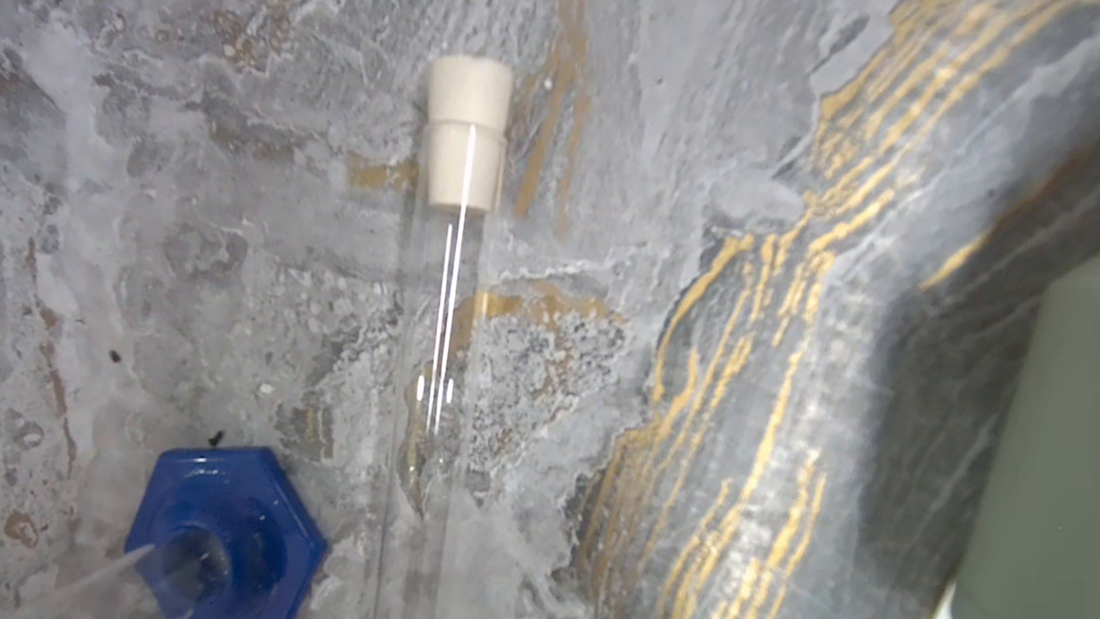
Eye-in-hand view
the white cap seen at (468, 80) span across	13 millimetres
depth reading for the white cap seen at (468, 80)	100 millimetres
